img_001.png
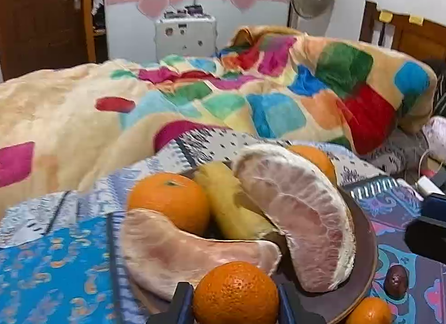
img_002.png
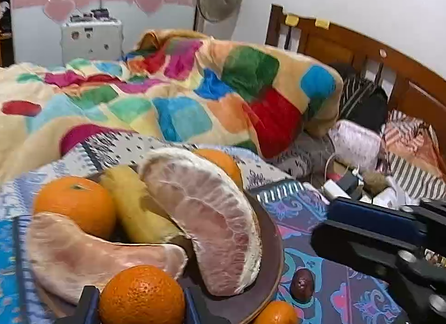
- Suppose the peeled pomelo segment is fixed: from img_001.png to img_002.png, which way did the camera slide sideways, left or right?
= right
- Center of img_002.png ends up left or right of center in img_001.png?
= right
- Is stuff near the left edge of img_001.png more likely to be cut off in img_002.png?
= yes
